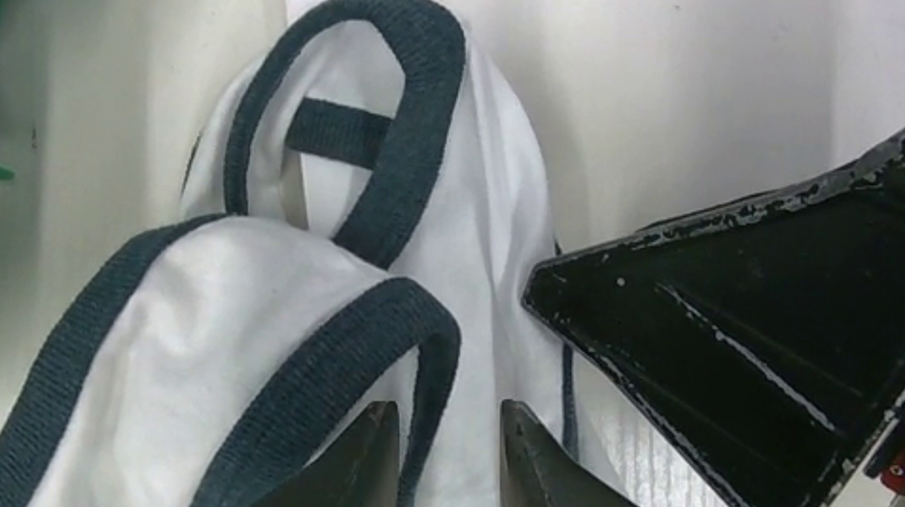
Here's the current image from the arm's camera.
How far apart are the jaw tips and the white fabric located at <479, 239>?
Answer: 5.2 cm.
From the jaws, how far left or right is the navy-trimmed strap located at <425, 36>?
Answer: 0.5 cm to the left.
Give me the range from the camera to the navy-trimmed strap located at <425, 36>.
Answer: Looks like 16.5 cm.
